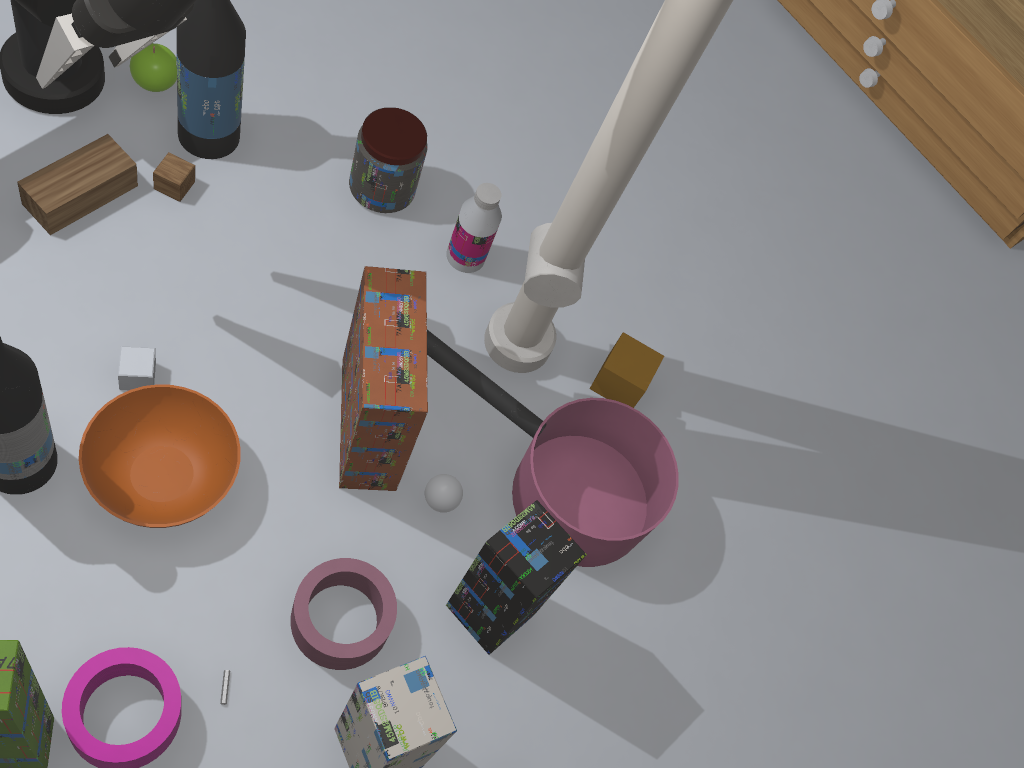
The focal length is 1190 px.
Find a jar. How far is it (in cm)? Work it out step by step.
Pixel: (388, 160)
Edge pixels: (375, 211), (400, 109)
Size in the image = sqrt((400 - 375)^2 + (211 - 109)^2) = 105 px
True size: about 13.0 cm
Distance = focal length * true size / size in the image = 1190 * 13.0 / 105 = 147.3 cm
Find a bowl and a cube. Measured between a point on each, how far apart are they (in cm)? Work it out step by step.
Bowl: pixel (159, 456), depth: about 128.7 cm
Cube: pixel (136, 367), depth: about 129.3 cm
Gap across the image: about 10.0 cm
Depth gap = 129.3 - 128.7 = 0.6 cm
Total distance = sqrt(gap across the image^2 + depth gap^2) = sqrt(10.0^2 + 0.6^2) = 10.0 cm
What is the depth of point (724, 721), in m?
1.305
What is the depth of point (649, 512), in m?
1.384
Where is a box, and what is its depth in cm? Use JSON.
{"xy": [395, 719], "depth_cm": 102.8}
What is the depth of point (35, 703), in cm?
101.7
